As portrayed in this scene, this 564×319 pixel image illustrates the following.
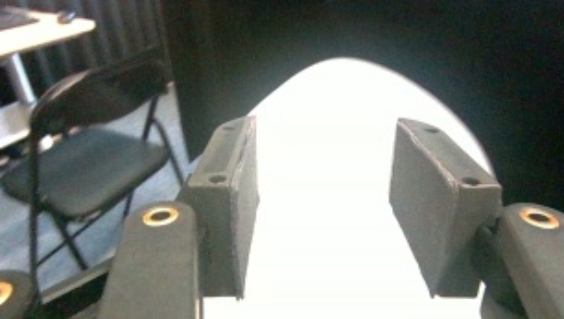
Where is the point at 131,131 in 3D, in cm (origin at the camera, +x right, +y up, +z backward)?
(-73.3, 13.7, -196.1)

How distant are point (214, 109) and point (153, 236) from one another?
1.529m

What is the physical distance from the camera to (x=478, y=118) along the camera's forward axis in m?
1.176

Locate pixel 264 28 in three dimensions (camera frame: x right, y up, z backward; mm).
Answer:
(-62, 462, -1391)

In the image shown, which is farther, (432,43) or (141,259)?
(432,43)

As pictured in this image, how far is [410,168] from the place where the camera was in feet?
0.318

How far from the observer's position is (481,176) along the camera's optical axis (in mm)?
77

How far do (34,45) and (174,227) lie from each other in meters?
1.430

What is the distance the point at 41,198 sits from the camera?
40.07 inches

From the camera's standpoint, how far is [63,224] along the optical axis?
1023mm

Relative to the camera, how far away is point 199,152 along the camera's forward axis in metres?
1.659

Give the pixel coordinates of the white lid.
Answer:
[332,222]

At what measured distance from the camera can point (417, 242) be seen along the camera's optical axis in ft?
0.303

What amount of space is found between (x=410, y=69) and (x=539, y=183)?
0.512 metres

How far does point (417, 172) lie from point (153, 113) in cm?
124.4

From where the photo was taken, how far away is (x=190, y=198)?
0.078 metres

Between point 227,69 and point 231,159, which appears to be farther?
point 227,69

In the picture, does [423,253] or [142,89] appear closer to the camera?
[423,253]
